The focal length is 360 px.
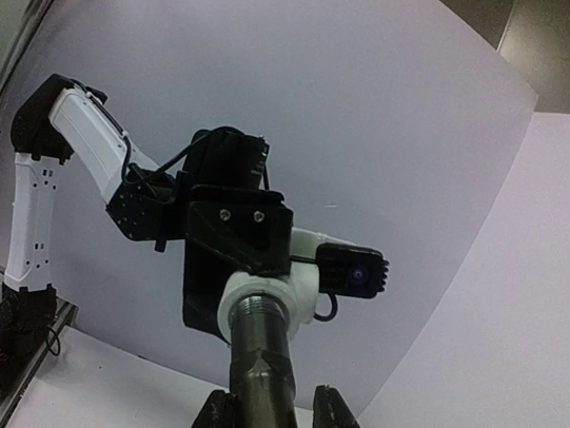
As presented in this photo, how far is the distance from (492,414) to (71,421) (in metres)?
0.731

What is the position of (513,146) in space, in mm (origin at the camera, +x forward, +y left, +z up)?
(775, -571, 172)

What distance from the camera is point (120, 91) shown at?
0.582 m

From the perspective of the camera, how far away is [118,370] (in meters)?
0.602

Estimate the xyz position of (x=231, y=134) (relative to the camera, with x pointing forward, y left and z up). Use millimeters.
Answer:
(305, 46, 69)

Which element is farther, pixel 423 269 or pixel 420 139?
pixel 423 269

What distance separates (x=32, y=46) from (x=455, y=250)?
101.2cm

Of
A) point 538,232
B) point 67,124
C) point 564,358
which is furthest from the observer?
point 538,232

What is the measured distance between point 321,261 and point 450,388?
622 mm

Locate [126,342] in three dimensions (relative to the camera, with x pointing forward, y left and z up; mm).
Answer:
(690, 335, -272)

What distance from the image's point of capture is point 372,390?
850mm

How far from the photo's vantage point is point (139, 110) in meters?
0.597

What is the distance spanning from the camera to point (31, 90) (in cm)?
54.3

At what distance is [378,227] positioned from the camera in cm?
74.4

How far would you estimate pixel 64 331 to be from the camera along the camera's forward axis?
0.608 metres

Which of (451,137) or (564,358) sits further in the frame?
(451,137)

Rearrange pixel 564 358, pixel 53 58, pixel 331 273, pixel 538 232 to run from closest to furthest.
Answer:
1. pixel 331 273
2. pixel 564 358
3. pixel 53 58
4. pixel 538 232

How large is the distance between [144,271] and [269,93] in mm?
413

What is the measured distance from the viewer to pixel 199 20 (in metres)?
0.580

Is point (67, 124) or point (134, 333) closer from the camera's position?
point (67, 124)

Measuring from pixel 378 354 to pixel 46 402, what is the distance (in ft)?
2.367

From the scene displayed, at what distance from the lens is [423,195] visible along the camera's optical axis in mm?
752

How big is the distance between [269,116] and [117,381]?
22.29 inches
